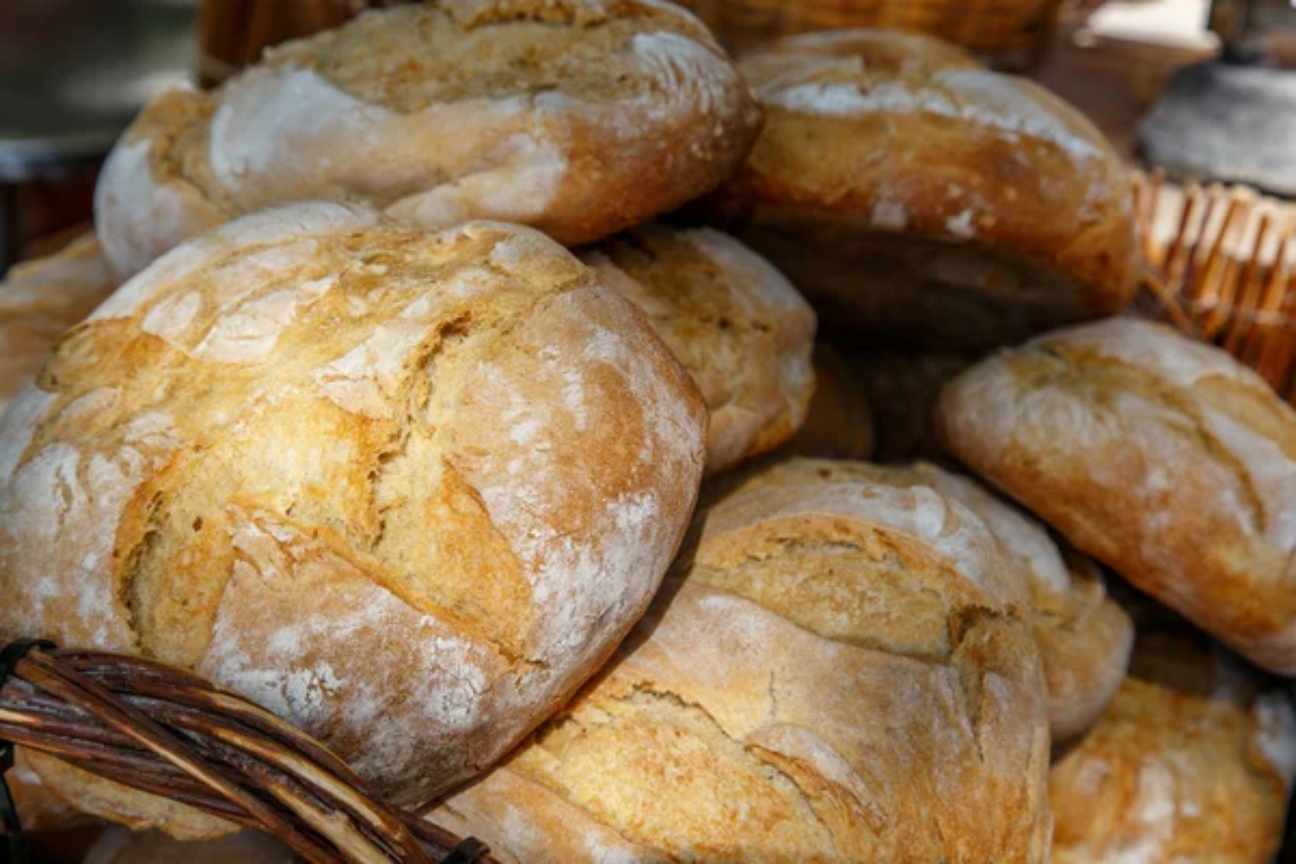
Quick one: depth of the round bread loaf at (927, 191)?
A. 88 centimeters B. 172 centimeters C. 45 centimeters
A
How far back from the lens is the point at (1107, 739)?
A. 179 centimeters B. 88 centimeters
B
What's the 3D distance the round bread loaf at (927, 191) to the point at (236, 508)?
A. 39 centimeters B. 59 centimeters
A
